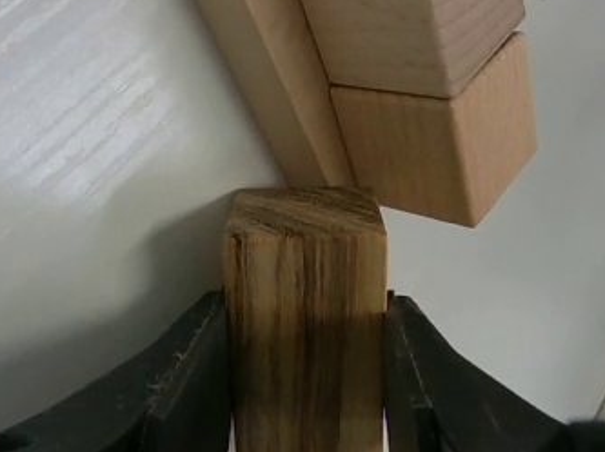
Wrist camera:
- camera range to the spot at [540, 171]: 10.1 in.
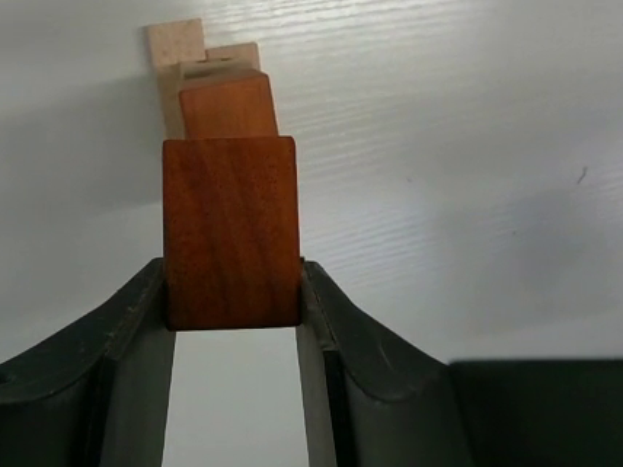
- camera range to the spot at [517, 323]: 14.4 in.
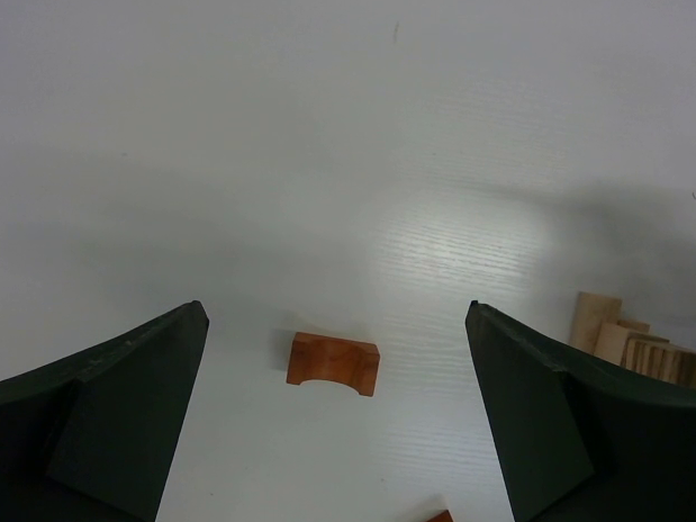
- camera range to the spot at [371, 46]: 12.2 in.
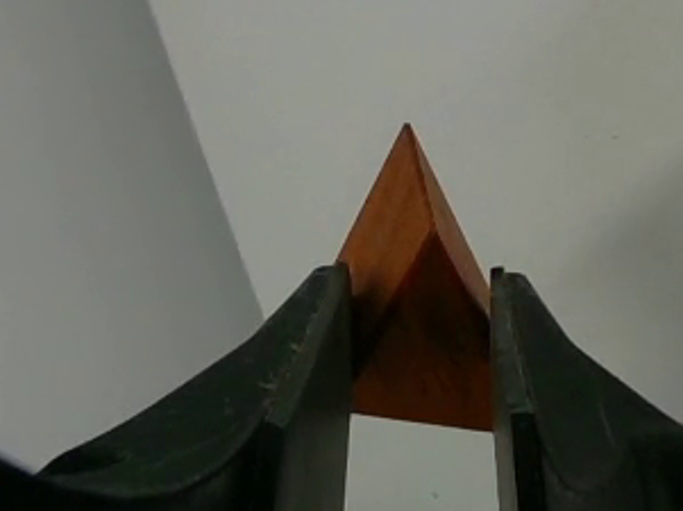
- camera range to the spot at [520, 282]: 5.2 in.
